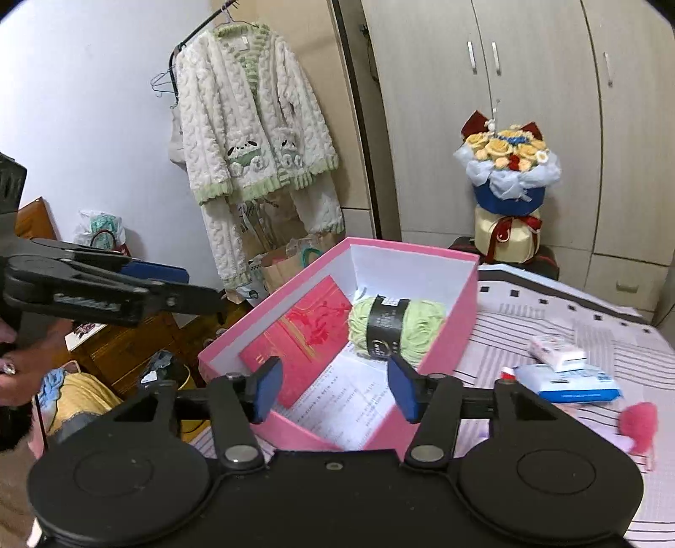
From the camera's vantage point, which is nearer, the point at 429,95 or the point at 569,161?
the point at 569,161

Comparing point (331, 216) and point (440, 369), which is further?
point (331, 216)

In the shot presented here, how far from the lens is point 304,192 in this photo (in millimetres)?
1242

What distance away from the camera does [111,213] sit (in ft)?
3.73

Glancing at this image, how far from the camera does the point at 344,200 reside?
1.32m

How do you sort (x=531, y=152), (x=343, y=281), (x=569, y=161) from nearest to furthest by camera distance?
(x=343, y=281)
(x=531, y=152)
(x=569, y=161)

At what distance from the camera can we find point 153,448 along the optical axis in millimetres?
52

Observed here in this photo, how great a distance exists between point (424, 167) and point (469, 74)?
356 millimetres

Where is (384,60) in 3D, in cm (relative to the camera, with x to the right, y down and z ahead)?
(16.4, -74.2, 79.6)

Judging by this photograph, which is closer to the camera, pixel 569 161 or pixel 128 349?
pixel 569 161

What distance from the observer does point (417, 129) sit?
0.89 m

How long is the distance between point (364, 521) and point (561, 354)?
35.5 cm

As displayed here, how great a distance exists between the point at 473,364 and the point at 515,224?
1.716 ft

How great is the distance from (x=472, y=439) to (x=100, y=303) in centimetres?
33.7

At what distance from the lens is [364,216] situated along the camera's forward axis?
4.312 feet

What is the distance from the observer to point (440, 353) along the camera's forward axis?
28.5 centimetres

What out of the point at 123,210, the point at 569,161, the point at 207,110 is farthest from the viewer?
the point at 123,210

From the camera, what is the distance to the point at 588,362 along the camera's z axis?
309 mm

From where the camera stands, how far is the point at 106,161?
104.4cm

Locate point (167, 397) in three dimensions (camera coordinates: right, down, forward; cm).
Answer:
(-4.7, 3.0, 7.7)

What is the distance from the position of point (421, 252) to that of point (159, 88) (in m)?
1.32

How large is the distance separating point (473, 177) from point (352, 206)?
2.380ft

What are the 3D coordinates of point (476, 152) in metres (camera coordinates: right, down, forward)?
(0.338, -0.332, 0.636)
